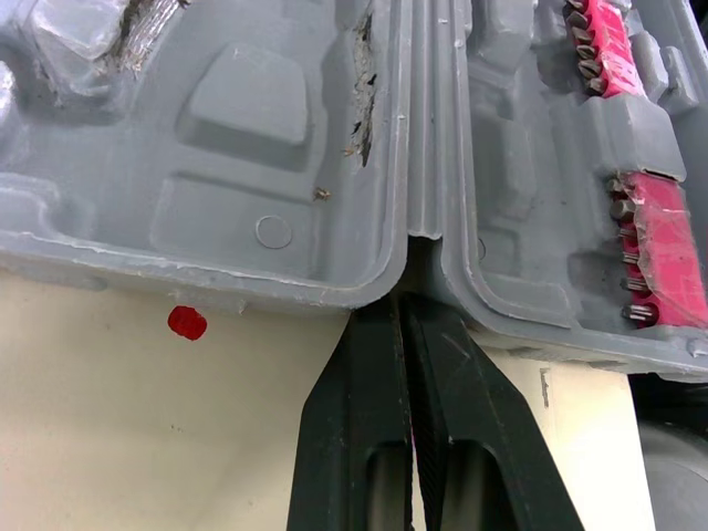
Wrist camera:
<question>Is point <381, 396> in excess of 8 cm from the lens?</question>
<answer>No</answer>
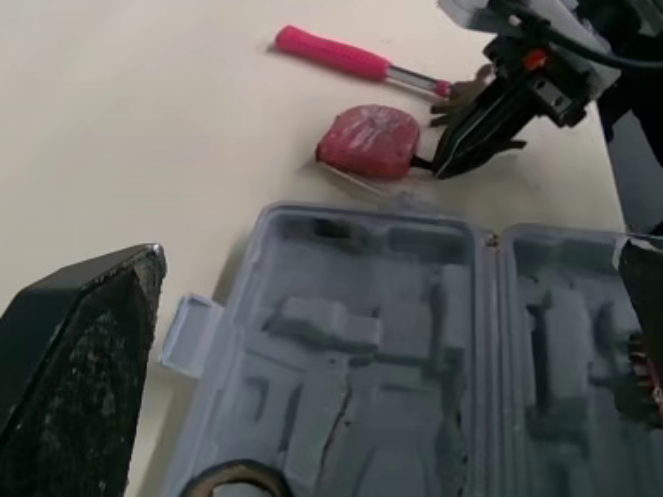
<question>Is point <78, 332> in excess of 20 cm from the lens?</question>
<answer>No</answer>
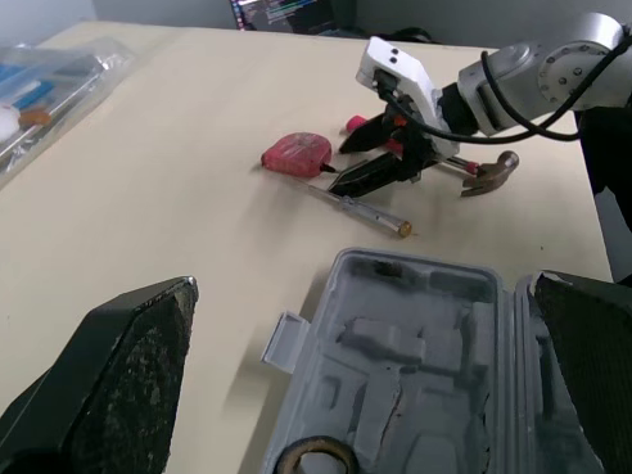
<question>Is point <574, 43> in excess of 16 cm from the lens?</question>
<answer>Yes</answer>
